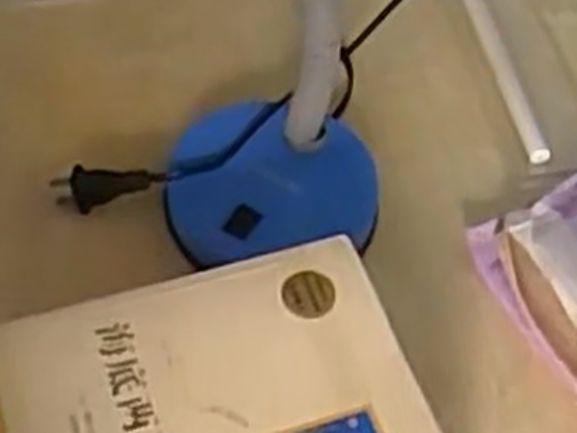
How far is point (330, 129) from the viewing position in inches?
27.30

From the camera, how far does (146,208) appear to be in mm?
687

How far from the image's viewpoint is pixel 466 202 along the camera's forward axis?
28.22 inches

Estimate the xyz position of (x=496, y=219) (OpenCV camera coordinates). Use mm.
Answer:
(122, 2, 693)

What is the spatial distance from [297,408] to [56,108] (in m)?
0.28

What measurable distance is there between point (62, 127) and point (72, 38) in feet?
0.22

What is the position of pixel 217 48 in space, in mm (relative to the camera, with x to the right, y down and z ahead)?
(-47, -112, 779)

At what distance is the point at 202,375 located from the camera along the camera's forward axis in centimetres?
54.8

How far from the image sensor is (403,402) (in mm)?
543

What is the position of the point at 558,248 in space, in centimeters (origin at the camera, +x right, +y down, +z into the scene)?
(15.2, 1.8, 67.0)

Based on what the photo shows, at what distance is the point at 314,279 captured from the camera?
1.905 feet

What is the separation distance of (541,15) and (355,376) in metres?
0.39

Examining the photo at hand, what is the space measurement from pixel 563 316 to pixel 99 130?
11.75 inches

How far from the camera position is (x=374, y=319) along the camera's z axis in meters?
0.57

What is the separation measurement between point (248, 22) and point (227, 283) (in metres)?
0.27

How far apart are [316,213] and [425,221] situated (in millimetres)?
74

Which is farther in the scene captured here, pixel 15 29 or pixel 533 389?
pixel 15 29

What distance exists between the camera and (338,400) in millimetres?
544

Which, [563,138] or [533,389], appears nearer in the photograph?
[533,389]

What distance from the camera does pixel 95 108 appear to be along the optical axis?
0.73 meters
